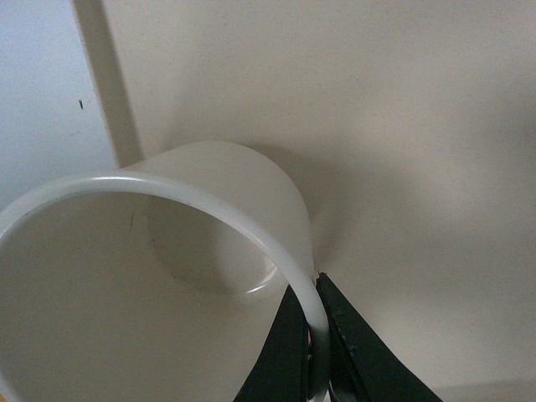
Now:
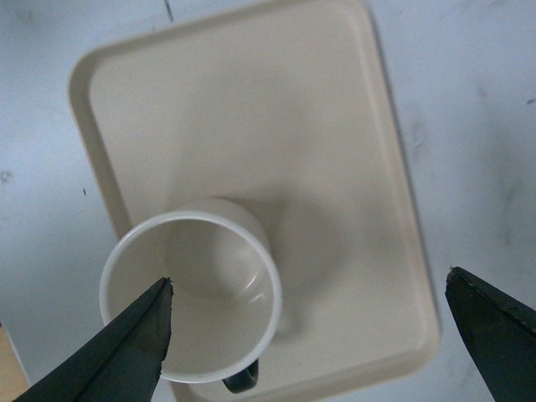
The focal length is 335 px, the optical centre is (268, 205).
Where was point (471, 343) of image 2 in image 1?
on the gripper
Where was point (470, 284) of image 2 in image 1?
on the gripper
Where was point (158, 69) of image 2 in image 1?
out of view
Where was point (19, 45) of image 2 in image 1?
out of view
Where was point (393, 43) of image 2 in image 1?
out of view
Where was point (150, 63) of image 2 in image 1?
out of view
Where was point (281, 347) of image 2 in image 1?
hidden
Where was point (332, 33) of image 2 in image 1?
out of view
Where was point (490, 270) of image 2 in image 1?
out of view
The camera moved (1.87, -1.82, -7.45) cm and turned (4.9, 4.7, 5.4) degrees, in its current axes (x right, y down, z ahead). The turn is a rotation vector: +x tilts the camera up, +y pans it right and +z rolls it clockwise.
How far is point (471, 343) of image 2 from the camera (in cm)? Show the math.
Same point in image 1: it moves with the camera, so can't triangulate
Depth ≈ 8.9 cm
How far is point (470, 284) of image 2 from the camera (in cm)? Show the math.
Same point in image 1: it moves with the camera, so can't triangulate
Depth ≈ 8.9 cm
